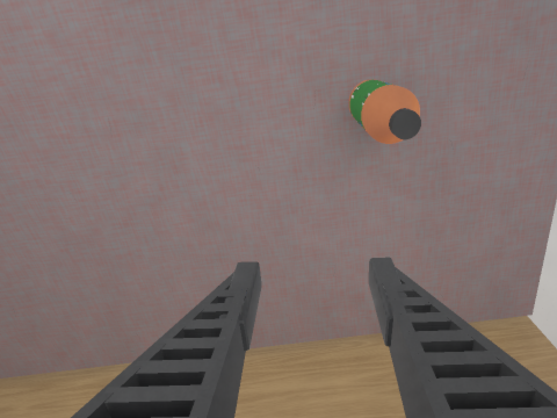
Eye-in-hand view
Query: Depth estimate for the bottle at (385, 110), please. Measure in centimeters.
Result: 35cm.
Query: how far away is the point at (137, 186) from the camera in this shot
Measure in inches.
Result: 23in.
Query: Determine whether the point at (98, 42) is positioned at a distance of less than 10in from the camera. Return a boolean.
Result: False
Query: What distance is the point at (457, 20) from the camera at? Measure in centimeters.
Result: 44cm.
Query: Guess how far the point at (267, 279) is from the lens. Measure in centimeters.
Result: 64cm.
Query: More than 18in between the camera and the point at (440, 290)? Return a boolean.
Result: True
